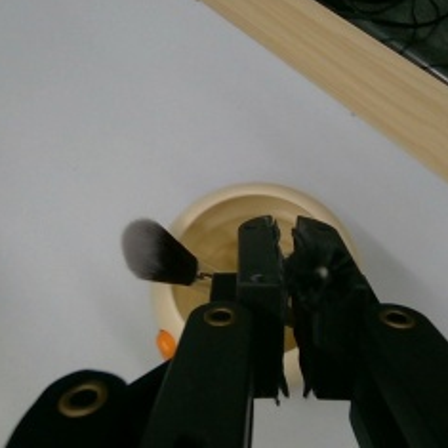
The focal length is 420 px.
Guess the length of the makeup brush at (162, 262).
about 0.037 m
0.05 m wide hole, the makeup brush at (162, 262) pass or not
yes
